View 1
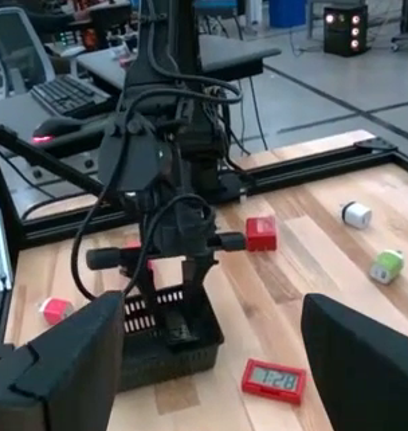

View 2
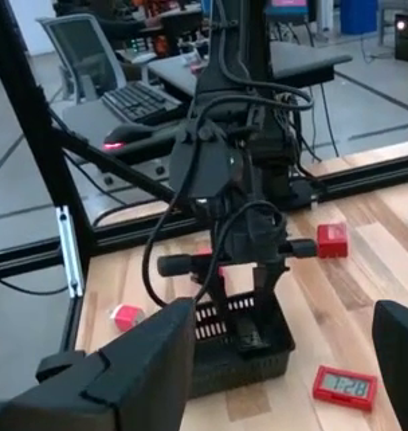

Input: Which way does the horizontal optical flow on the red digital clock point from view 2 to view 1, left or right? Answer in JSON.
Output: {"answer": "left"}
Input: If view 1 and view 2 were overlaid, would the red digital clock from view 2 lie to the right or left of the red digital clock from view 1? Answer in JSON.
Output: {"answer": "right"}
